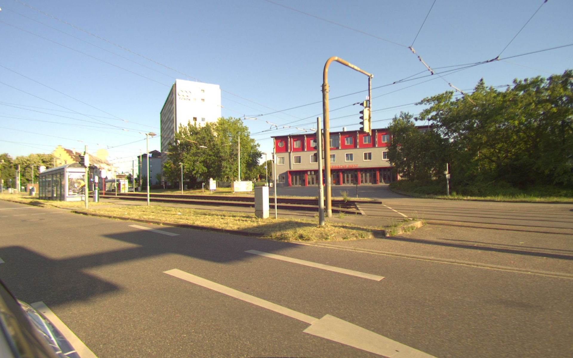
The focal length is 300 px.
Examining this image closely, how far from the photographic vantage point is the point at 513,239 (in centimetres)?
761

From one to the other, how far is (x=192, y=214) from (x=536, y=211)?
632 inches

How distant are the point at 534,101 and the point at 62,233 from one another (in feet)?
135

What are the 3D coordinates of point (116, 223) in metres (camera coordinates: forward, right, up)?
(11.04, -6.13, -1.63)

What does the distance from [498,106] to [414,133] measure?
15188 millimetres

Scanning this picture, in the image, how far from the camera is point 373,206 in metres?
18.8

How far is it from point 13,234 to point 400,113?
162ft

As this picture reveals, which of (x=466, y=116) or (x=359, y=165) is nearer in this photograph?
(x=466, y=116)

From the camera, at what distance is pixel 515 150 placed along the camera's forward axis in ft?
122

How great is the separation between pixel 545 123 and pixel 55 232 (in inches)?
1515

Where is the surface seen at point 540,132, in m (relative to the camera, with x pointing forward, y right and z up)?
(30.01, 26.02, 4.41)

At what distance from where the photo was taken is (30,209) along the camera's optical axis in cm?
1829

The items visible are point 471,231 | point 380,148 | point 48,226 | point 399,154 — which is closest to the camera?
point 471,231

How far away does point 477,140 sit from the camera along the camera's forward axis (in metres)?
31.9

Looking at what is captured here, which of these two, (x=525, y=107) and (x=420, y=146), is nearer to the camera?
(x=525, y=107)

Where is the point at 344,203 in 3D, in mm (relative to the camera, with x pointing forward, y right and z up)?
(22620, 4745, -1882)

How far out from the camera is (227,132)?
76.5 m

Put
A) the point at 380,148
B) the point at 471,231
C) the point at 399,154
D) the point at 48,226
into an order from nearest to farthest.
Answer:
the point at 471,231 < the point at 48,226 < the point at 399,154 < the point at 380,148

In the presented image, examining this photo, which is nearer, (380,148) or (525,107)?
(525,107)

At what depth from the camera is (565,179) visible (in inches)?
1176

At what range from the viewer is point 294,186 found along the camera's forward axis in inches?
2778

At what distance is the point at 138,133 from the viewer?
2500 cm

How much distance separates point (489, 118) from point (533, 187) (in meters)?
8.19
